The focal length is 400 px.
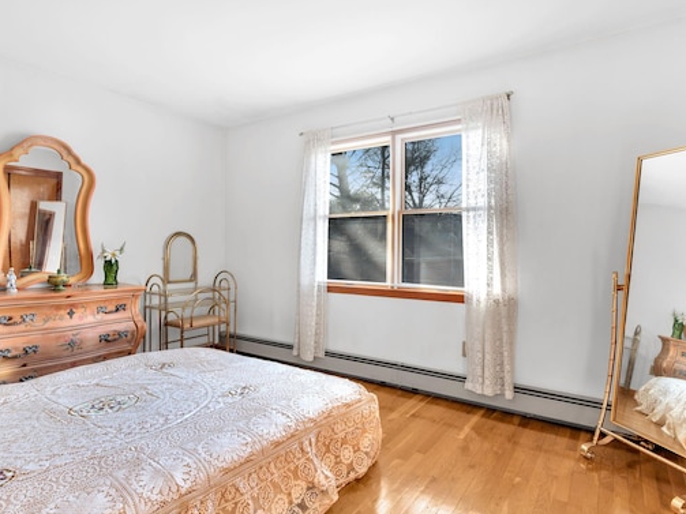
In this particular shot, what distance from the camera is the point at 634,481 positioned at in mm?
2038

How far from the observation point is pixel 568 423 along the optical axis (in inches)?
106

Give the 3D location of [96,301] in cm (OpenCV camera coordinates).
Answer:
(-187, 34, 306)

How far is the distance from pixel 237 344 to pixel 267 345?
47 cm

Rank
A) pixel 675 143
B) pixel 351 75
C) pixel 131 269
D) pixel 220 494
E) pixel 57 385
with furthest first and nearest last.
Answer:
pixel 131 269, pixel 351 75, pixel 675 143, pixel 57 385, pixel 220 494

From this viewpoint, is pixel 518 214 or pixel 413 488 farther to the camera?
pixel 518 214

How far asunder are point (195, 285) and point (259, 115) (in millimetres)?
1925

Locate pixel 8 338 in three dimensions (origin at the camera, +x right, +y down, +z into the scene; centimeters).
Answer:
(-216, 53, 262)

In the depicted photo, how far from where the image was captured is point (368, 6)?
89.1 inches

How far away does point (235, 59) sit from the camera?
2.95 meters

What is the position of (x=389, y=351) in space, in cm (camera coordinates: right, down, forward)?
(40, 81, 347)

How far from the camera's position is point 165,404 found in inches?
68.8

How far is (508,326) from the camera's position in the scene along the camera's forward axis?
284cm

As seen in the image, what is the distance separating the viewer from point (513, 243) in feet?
9.29

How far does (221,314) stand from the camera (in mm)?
4439

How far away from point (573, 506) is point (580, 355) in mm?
1090

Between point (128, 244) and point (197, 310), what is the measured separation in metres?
1.00

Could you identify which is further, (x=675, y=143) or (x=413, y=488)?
(x=675, y=143)

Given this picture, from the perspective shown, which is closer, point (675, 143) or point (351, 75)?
point (675, 143)

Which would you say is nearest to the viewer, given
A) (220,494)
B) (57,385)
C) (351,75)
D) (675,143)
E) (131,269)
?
(220,494)

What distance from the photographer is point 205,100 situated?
3.75 metres

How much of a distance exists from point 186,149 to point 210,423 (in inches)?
133

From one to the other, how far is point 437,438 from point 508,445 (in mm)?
418
